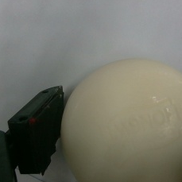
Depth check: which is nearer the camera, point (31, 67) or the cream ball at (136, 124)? It's the cream ball at (136, 124).
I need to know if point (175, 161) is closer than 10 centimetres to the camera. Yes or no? yes
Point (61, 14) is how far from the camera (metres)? About 0.117 metres from the camera.
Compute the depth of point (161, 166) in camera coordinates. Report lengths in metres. It's roughly 0.063 metres from the lens.
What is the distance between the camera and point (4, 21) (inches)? 4.7 inches.
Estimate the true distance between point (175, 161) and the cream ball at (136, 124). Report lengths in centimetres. Estimated: 2.2 centimetres.
